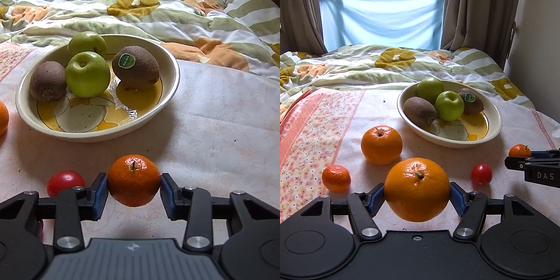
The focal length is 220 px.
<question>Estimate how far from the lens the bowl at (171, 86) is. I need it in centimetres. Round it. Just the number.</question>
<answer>23</answer>
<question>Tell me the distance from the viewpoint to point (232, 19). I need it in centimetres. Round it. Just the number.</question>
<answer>68</answer>
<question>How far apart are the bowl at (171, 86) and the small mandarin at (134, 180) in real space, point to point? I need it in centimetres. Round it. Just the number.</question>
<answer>14</answer>
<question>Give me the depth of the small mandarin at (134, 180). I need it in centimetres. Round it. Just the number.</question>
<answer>13</answer>
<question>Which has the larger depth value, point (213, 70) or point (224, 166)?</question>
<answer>point (213, 70)</answer>
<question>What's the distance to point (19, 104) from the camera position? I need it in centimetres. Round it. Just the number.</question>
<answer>22</answer>
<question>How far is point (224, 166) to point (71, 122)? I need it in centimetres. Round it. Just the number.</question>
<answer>17</answer>
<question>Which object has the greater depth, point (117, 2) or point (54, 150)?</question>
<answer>point (117, 2)</answer>
